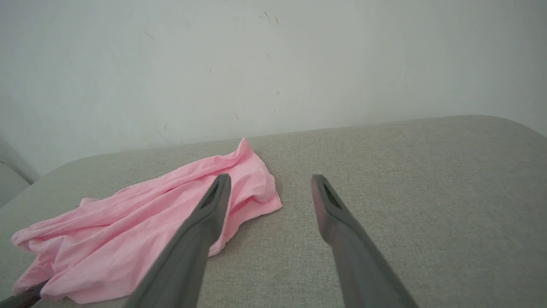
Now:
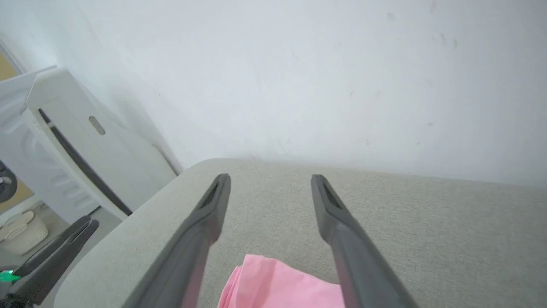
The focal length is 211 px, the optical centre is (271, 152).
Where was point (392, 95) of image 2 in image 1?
[244, 70]
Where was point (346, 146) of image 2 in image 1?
[223, 126]
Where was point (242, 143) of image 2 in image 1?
[122, 143]
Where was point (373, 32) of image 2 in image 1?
[213, 13]
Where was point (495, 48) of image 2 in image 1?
[303, 23]
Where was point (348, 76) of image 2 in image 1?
[205, 56]
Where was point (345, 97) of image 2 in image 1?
[208, 77]
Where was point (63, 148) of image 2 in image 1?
out of view
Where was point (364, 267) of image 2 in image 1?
on the gripper
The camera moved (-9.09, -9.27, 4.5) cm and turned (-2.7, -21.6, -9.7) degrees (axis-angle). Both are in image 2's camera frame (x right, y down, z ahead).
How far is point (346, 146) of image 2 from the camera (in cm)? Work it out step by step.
In image 1: (223, 126)
Lens distortion: small
Corrected for the turn = (223, 126) rotated by (2.7, 21.6, 9.7) degrees = (309, 115)
Parallax in x = 309 − 346 = -37 px
Pixels from centre = 309 − 271 = 38 px
Depth = (focal length × move right − pixels from centre × move ahead) / parallax = (211 × (-9.09) − 38 × 4.5) / (-37) = (-1917.99 − 171) / (-37) = -2088.99 / (-37) = 56.5 cm
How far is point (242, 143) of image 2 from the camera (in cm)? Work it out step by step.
In image 1: (122, 143)
Lens distortion: small
Corrected for the turn = (122, 143) rotated by (2.7, 21.6, 9.7) degrees = (223, 120)
Parallax in y = 120 − 143 = -23 px
Pixels from centre = 120 − 152 = -32 px
Depth = (focal length × move down − pixels from centre × move ahead) / parallax = (211 × (-9.27) − (-32) × 4.5) / (-23) = (-1955.97 − (-144)) / (-23) = -1811.97 / (-23) = 78.8 cm
